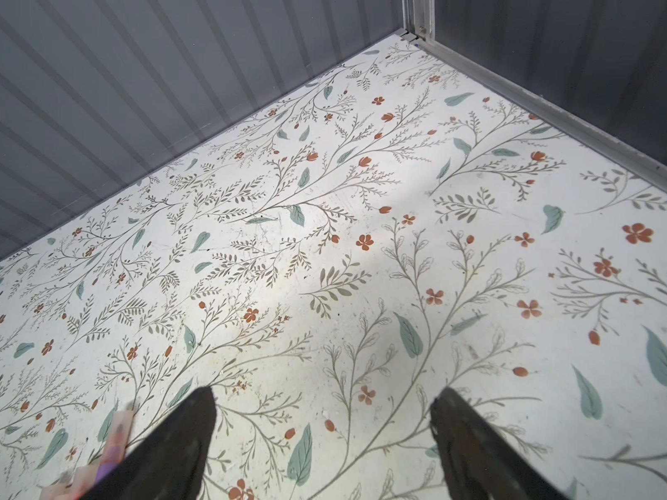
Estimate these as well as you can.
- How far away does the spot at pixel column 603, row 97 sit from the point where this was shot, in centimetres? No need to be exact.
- 29 cm.
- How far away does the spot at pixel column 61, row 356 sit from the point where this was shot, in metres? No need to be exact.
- 0.31 m.
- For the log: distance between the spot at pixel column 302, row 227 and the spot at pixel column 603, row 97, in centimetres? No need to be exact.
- 33 cm.
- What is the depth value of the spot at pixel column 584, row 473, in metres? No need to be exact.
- 0.16 m.
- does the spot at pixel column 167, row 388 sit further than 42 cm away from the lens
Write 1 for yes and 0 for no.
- 0
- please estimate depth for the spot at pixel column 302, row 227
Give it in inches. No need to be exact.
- 12 in.
